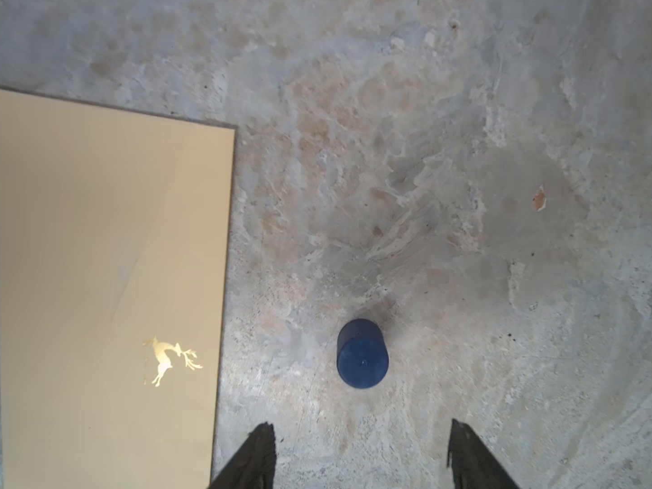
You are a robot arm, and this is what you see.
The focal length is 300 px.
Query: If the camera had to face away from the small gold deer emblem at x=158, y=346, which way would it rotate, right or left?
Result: Right.
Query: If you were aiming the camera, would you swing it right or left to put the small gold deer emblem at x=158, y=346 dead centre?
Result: Left.
